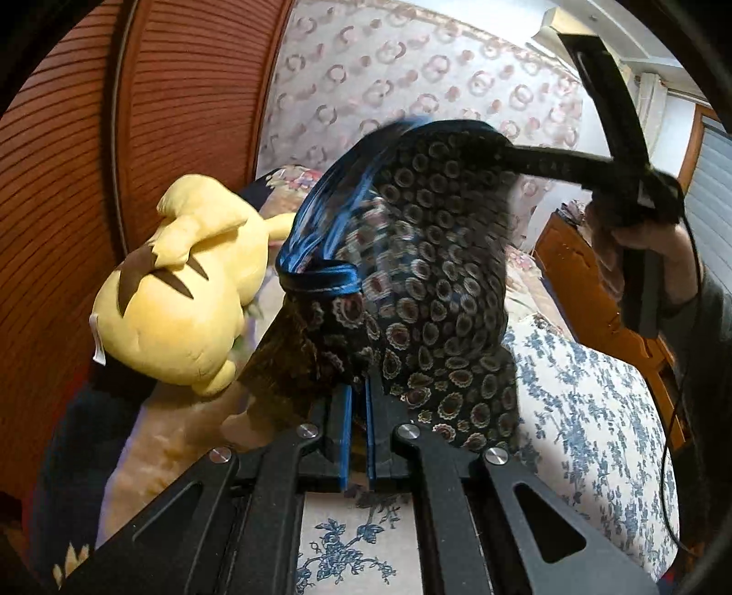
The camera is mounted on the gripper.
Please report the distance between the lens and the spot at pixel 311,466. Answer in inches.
Approx. 2.7 inches
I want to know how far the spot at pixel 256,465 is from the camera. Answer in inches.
Approx. 2.6 inches
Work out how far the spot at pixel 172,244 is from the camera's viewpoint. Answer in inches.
Approx. 12.8 inches
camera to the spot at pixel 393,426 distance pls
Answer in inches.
Approx. 3.3 inches
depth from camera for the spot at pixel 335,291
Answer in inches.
Approx. 4.0 inches
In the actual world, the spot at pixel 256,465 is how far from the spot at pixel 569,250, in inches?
Approx. 85.9 inches
